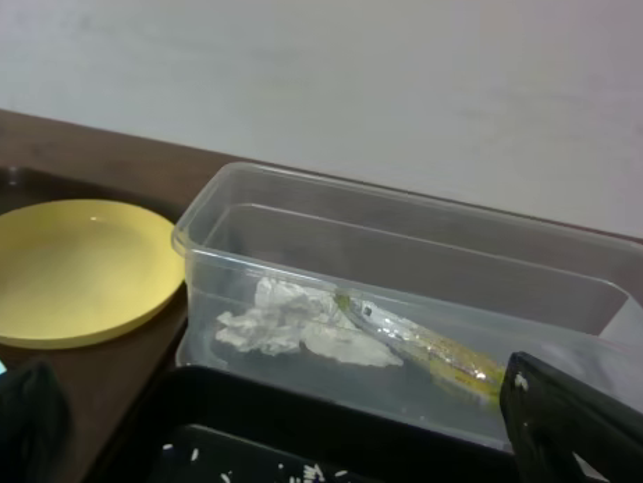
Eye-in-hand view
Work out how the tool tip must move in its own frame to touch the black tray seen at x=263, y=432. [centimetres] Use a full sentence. Measured from the fingertips in the gripper's frame, the black tray seen at x=263, y=432 lies 0.4 cm left, 14.0 cm down and 11.4 cm forward.
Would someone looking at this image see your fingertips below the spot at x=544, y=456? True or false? False.
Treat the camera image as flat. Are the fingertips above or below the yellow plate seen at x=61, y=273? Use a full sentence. In the camera image, the fingertips are below the yellow plate seen at x=61, y=273.
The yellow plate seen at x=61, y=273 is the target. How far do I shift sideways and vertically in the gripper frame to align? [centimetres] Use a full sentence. To center the yellow plate seen at x=61, y=273 on the tool axis, the gripper moves 17.1 cm left and 11.3 cm down.
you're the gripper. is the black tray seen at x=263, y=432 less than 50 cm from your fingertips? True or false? True.
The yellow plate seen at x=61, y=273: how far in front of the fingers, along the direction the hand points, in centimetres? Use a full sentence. The approach-axis offset between the TCP and the yellow plate seen at x=61, y=273 is 24.5 cm.
